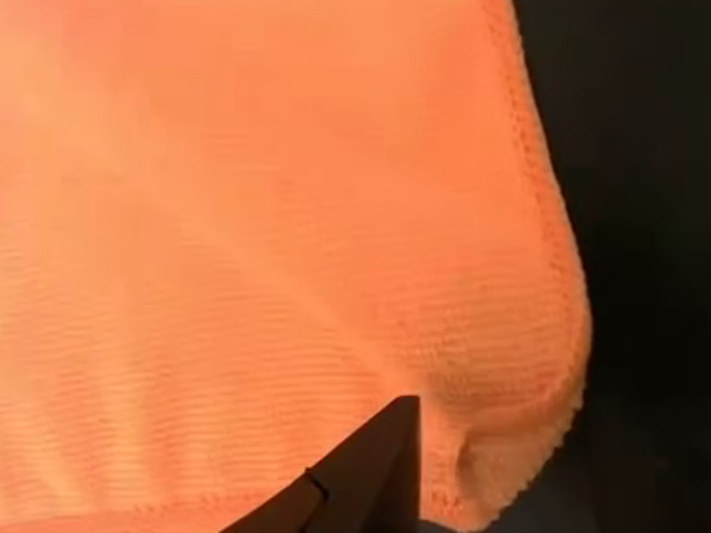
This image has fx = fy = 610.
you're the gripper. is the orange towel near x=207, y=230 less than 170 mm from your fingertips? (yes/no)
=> yes
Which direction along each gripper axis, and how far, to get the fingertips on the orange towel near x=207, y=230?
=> 61 mm to the left, 29 mm up, 31 mm forward
